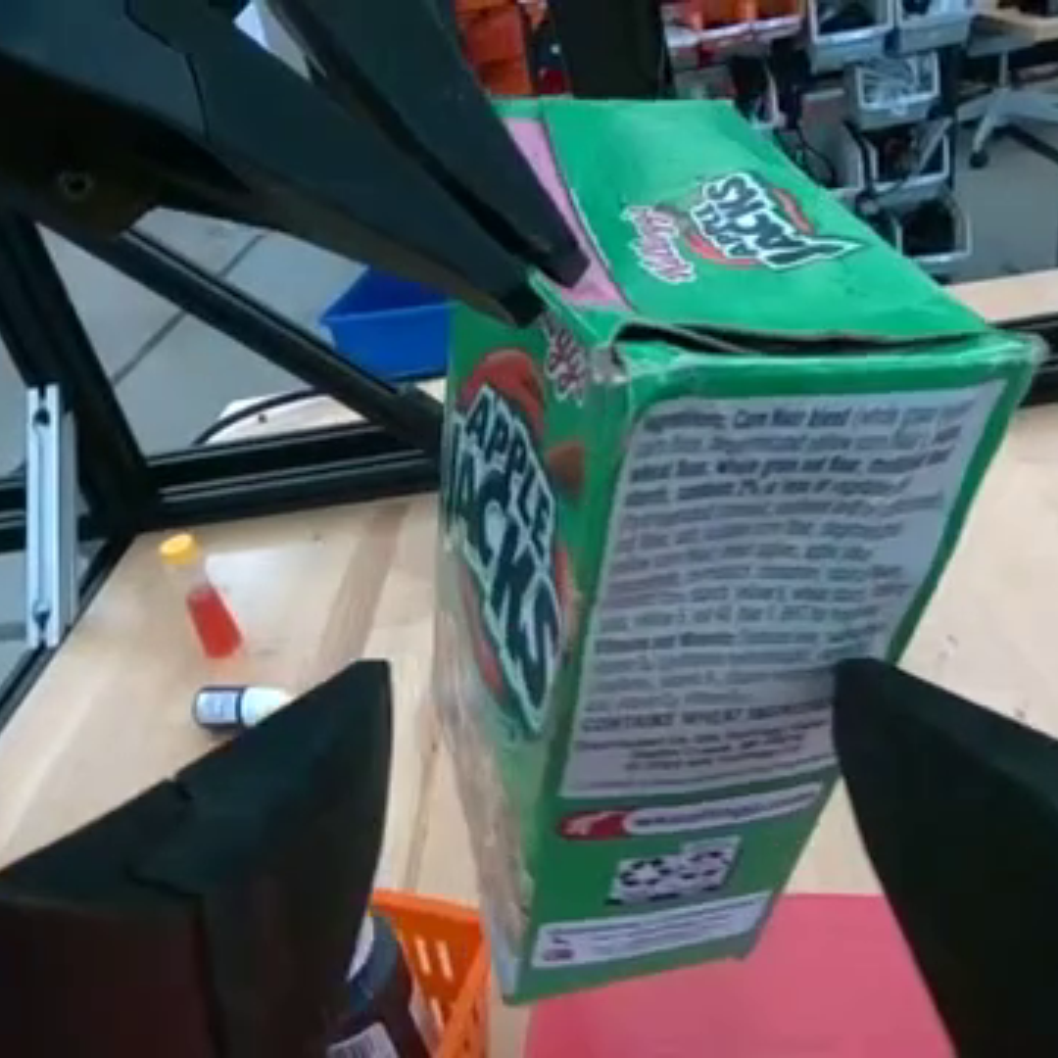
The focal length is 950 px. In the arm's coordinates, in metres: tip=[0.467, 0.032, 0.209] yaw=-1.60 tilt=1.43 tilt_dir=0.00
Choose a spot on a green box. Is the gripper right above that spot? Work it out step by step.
Green box: pixel (706, 498)
Where the gripper would land: (613, 694)
Error right in the image ≈ 0.012 m
Error up in the image ≈ -0.008 m (measured in the arm's xy plane; from this camera angle, the point appears above the landing spot)
Image right, in the arm's axes = (cos(yaw), sin(yaw)) = (cos(-1.60), sin(-1.60)) = (-0.029, -1.000)
Image up, in the arm's axes = (-sin(yaw), cos(yaw)) = (1.000, -0.029)
Move = error right × image right + error up × image up = 0.012 × (-0.029, -1.000) + (-0.008) × (1.000, -0.029) = (-0.008, -0.012) m
Goal = tip + move = (0.467, 0.032) + (-0.008, -0.012) = (0.459, 0.020) m
Length of the move = √((-0.008)² + (-0.012)²) = 0.014 m
Lined up (within 0.02 m)? 0.014 < 0.02, so yes
